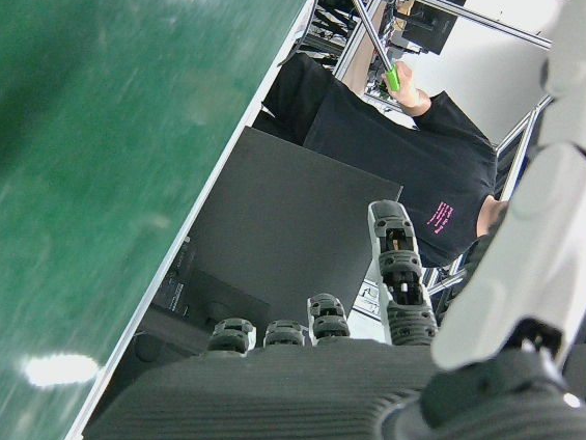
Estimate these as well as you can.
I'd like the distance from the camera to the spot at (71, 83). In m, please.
0.146 m.
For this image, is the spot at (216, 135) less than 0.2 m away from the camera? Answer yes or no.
No.
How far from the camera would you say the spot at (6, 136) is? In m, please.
0.131 m.
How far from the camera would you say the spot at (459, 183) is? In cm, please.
148.3 cm.
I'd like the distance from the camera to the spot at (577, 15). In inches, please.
3.3 in.
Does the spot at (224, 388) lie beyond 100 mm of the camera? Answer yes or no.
No.
